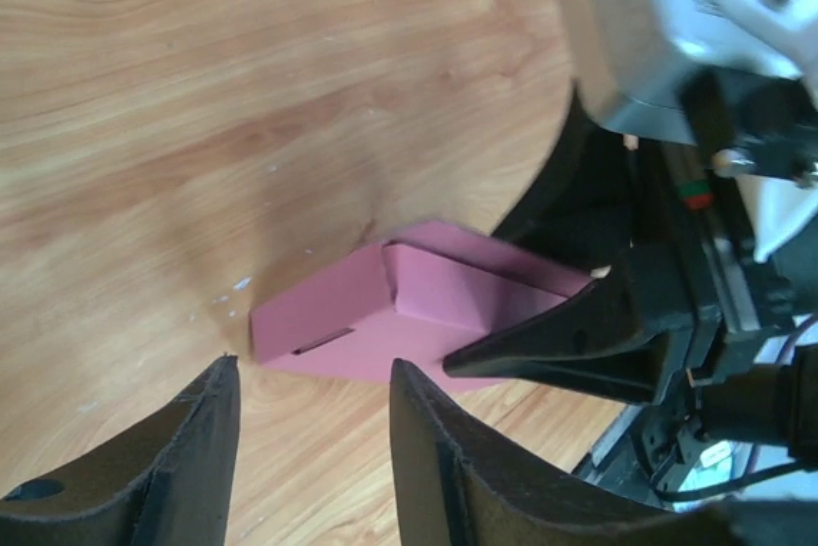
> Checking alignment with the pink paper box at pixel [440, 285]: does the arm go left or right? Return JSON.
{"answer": "right"}
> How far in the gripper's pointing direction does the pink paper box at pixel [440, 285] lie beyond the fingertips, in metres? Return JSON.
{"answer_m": 0.058}
